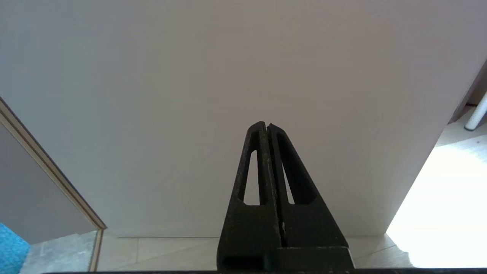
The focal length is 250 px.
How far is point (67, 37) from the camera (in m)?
0.416
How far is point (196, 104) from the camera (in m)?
0.500
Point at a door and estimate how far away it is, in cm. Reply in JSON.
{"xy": [243, 94], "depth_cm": 48.0}
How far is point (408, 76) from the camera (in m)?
0.435
